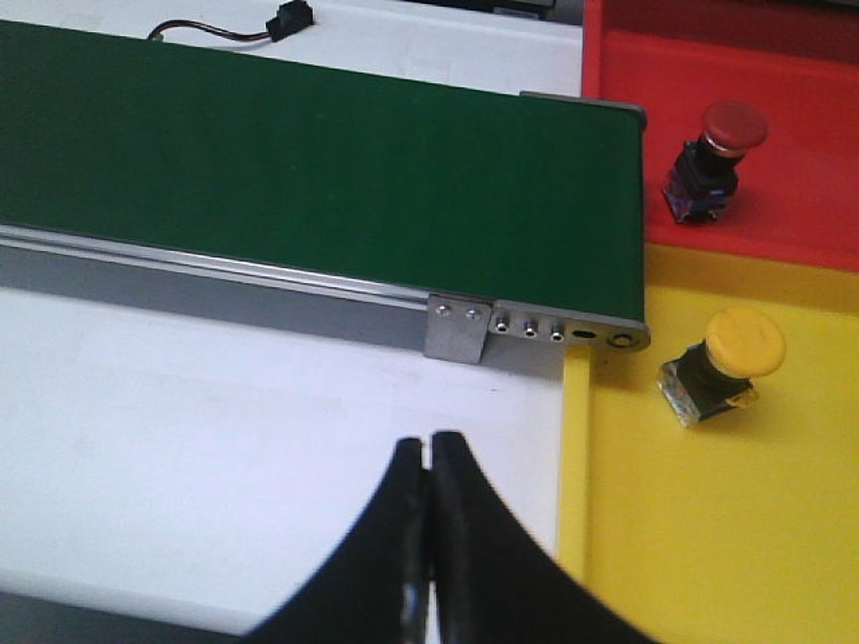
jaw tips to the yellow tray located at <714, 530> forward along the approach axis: 189 millimeters
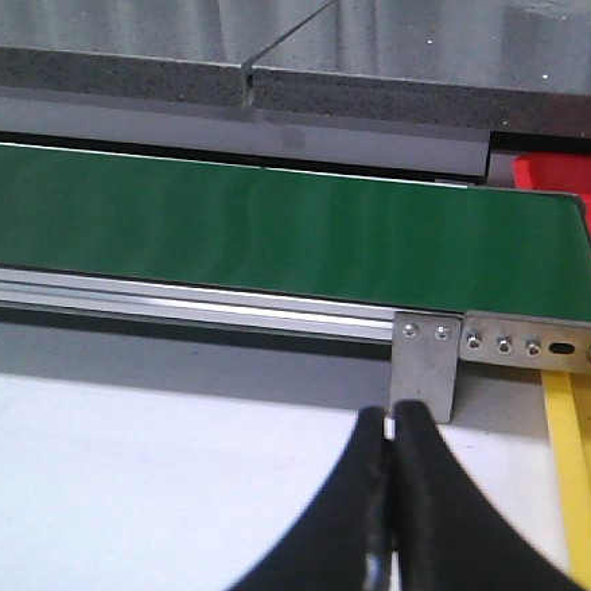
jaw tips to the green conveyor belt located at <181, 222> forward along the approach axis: 274 millimeters
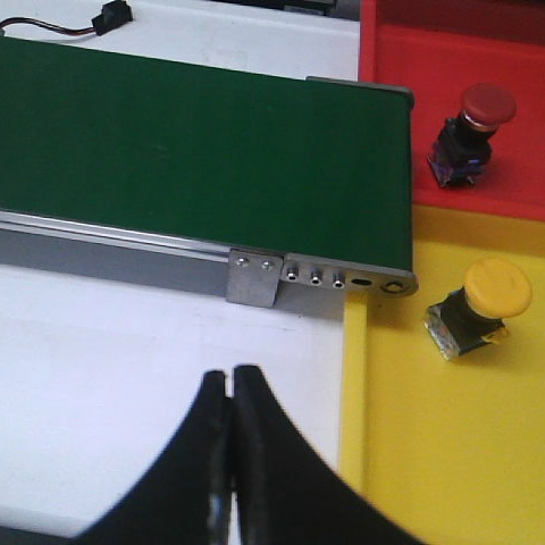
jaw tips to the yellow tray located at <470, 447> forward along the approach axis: 189 millimeters
